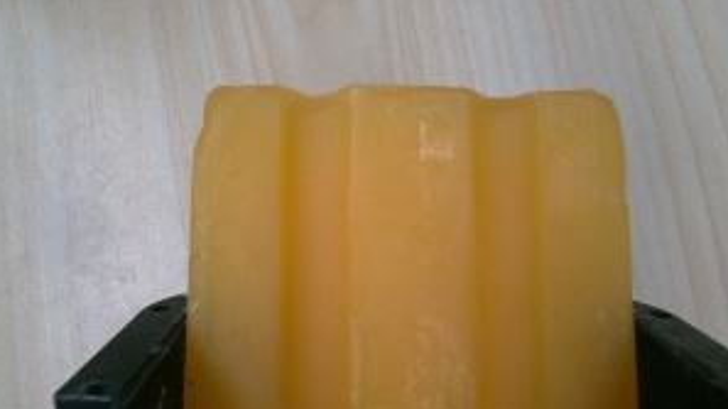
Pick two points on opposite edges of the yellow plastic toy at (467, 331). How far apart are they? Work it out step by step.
Real span ≈ 6.5 cm
Edge pixels: (187, 331), (633, 331)
Span in the image = 633 - 187 = 446 px
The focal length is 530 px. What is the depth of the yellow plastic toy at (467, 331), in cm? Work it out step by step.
Distance from the camera = focal length × real span / span in the image = 530 × 6.5 / 446 = 7.7 cm
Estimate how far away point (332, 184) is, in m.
0.078
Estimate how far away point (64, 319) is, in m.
0.169
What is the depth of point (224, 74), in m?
0.177
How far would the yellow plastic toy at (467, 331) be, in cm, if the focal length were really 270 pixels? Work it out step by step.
Distance from the camera = focal length × real span / span in the image = 270 × 6.5 / 446 = 3.9 cm
